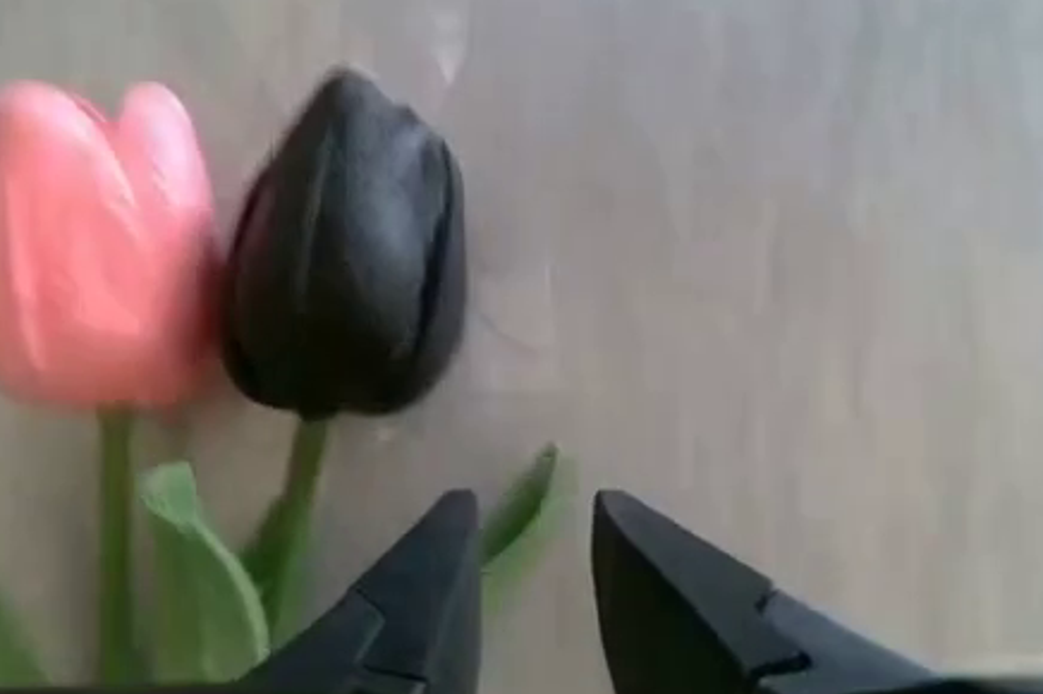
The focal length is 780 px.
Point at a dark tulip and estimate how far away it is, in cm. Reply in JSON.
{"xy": [345, 274], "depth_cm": 9.5}
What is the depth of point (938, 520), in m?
0.12
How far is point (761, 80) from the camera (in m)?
0.13
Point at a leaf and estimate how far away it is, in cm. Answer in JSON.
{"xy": [211, 621], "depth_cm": 11.3}
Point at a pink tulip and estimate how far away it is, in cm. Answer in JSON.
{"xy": [77, 202], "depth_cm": 10.1}
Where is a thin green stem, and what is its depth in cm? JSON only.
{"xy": [116, 422], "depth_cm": 11.6}
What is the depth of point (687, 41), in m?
0.13
